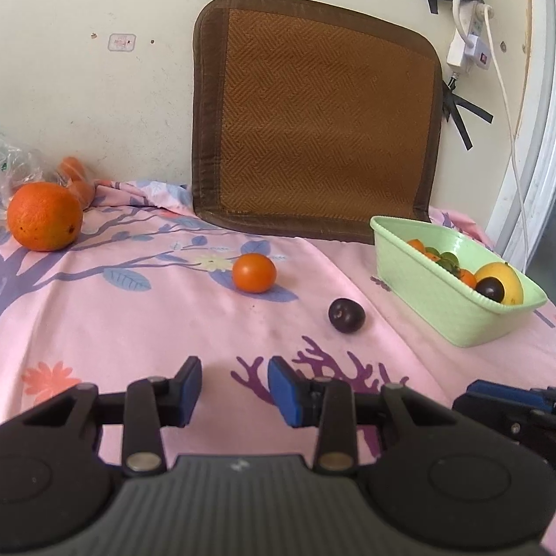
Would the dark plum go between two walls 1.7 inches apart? Yes
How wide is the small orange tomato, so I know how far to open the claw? 1.3 inches
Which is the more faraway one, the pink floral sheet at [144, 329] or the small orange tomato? The small orange tomato
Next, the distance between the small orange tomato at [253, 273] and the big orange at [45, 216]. 7.0 inches
